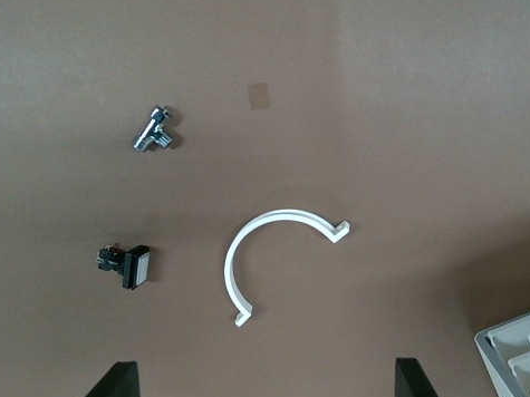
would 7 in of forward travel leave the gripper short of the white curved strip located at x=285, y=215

yes

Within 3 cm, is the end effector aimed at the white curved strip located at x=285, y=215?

yes

